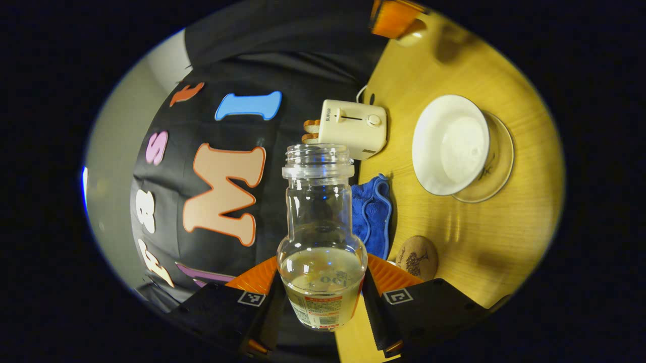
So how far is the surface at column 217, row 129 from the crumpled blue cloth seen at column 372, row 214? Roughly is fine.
Around 0.60 m.
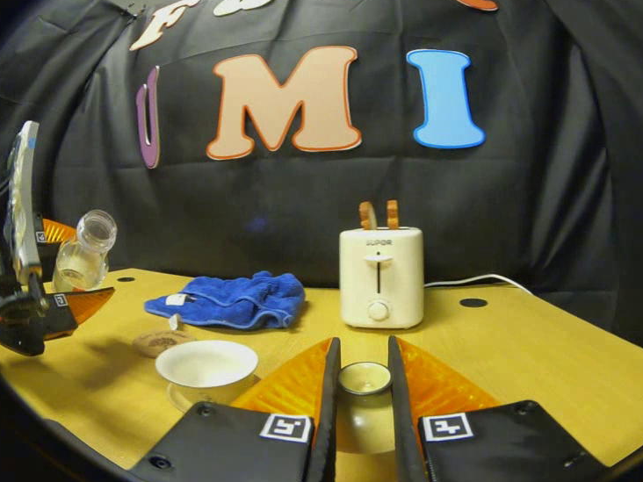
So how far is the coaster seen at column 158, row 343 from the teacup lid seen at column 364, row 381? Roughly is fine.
Around 0.34 m.
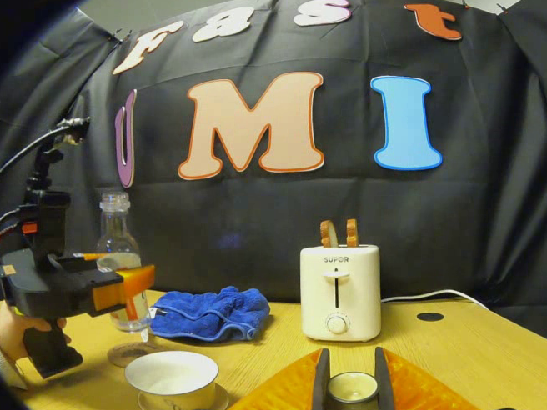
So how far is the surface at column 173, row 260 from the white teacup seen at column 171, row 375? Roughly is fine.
Around 0.59 m.
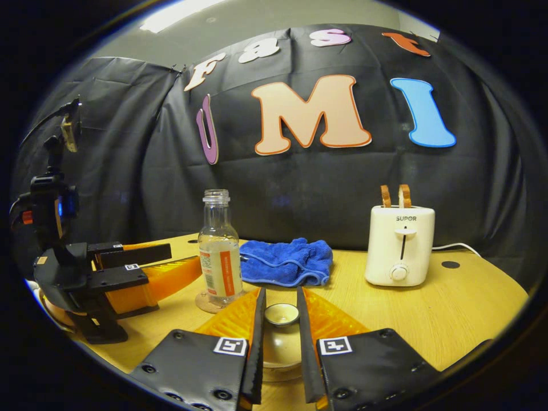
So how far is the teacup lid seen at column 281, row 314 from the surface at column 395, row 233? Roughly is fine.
Around 0.27 m.
